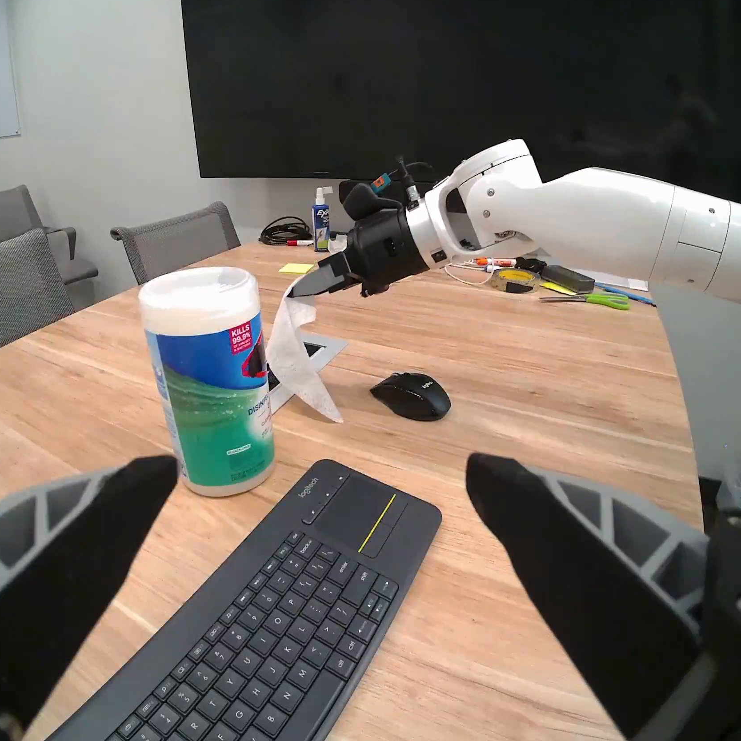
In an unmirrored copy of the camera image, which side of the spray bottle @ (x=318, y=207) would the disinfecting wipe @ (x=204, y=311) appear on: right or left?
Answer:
left
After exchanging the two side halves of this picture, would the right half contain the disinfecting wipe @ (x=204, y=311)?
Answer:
yes
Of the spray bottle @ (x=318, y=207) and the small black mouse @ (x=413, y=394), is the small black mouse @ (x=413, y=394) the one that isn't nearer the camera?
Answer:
no
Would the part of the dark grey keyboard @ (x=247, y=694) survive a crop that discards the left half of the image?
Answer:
no
